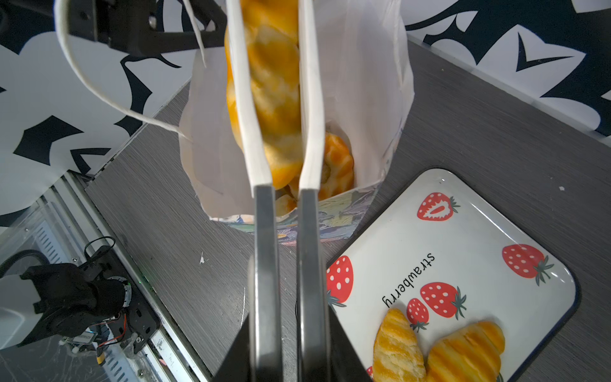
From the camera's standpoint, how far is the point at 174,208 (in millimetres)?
441

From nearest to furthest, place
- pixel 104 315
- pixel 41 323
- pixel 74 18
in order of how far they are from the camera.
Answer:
pixel 74 18 < pixel 41 323 < pixel 104 315

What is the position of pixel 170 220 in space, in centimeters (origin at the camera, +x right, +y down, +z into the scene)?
(-25.2, 5.2, 43.5)

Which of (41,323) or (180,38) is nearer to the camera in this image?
(180,38)

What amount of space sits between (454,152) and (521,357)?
0.297 m

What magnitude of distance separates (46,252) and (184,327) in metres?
0.350

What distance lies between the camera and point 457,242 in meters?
0.346

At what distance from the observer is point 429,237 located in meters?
0.353

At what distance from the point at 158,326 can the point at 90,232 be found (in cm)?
24.7

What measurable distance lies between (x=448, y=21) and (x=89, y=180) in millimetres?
852

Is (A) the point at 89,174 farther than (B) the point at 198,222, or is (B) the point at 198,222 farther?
(A) the point at 89,174

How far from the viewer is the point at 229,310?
0.378 meters

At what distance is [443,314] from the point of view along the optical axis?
0.327 metres

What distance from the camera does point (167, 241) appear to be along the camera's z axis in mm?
426

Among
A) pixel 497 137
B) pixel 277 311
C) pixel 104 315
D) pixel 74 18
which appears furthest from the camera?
pixel 497 137

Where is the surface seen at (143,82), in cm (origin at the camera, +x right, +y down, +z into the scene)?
(-35.3, -24.0, 50.1)

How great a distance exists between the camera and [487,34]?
369 millimetres

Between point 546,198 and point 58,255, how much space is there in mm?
913

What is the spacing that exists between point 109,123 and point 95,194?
16.0 cm

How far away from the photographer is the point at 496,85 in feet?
1.332

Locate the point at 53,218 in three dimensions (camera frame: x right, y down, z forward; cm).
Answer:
(-53.0, 5.2, 46.9)

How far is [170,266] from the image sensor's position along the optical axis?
0.413 metres

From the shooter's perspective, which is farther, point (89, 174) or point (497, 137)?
point (89, 174)
